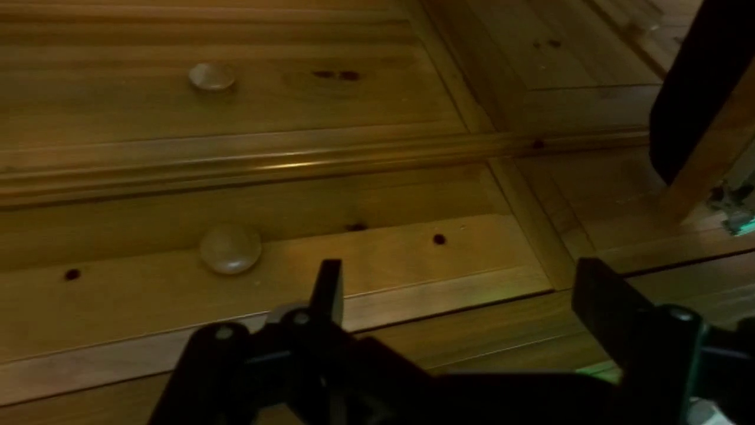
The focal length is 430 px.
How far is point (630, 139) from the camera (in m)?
0.523
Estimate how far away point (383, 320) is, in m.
0.329
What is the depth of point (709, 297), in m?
0.405
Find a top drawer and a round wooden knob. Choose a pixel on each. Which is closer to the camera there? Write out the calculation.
Top drawer: pixel (383, 253), depth ≈ 36.5 cm
Round wooden knob: pixel (229, 251), depth ≈ 32.2 cm
Comparison: 32.2 < 36.5
Answer: round wooden knob
